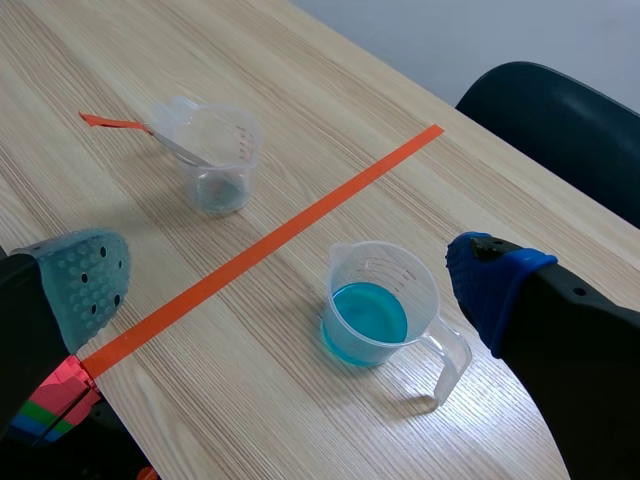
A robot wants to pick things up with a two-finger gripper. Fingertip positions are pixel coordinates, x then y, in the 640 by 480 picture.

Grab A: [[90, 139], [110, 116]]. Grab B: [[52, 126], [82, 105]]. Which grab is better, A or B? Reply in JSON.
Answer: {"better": "A", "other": "misses"}

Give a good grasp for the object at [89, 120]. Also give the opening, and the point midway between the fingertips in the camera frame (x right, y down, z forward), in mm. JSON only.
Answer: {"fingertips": [[110, 141], [133, 121]], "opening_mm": 43, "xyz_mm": [-253, -132, 482]}

